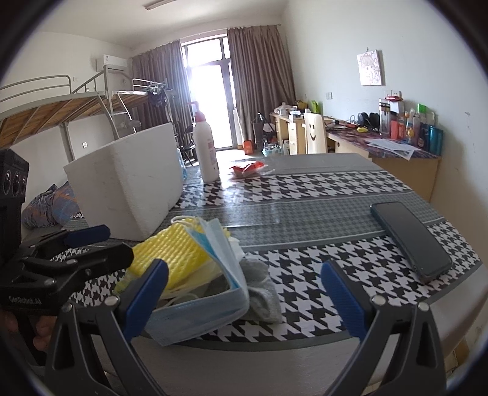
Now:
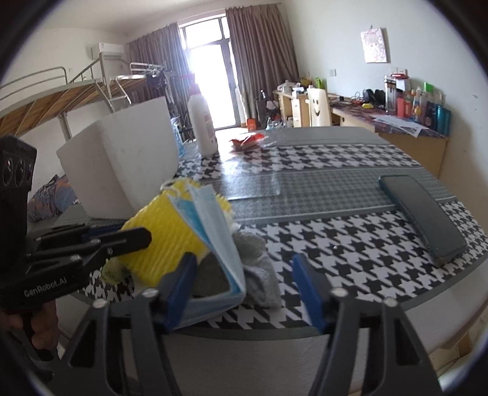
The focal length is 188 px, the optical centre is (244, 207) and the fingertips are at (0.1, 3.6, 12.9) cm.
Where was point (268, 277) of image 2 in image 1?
[272, 296]
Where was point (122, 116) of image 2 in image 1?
[133, 141]
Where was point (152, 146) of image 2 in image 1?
[160, 172]
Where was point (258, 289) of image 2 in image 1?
[262, 307]
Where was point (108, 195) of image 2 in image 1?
[117, 216]
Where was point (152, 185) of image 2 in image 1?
[160, 209]
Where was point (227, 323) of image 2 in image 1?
[235, 337]
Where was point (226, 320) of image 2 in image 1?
[235, 335]
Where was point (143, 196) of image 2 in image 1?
[151, 219]
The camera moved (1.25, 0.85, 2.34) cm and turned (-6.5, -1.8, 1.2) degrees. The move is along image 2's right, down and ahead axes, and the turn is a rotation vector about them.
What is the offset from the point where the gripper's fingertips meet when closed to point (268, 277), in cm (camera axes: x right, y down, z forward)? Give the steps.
Same point in image 1: (272, 296)
Lens distortion: too large to triangulate
Depth ≈ 13.1 cm
Right of the camera ≈ 1.8 cm
Down from the camera ≈ 5.2 cm
From the fingertips = (right, down, depth) - fingertips = (1.8, 5.2, 13.1) - (0.1, 3.6, 12.9) = (1.7, 1.6, 0.2) cm
If I closed now, would that point be between the fingertips? maybe
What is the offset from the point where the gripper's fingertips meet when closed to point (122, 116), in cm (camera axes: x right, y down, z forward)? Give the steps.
Same point in image 1: (133, 141)
Lens distortion: too large to triangulate
Depth ≈ 19.4 cm
Right of the camera ≈ -16.8 cm
Down from the camera ≈ -12.6 cm
From the fingertips = (right, down, depth) - fingertips = (-16.8, -12.6, 19.4) - (0.1, 3.6, 12.9) = (-16.9, -16.2, 6.5) cm
If I closed now, would that point be between the fingertips? no
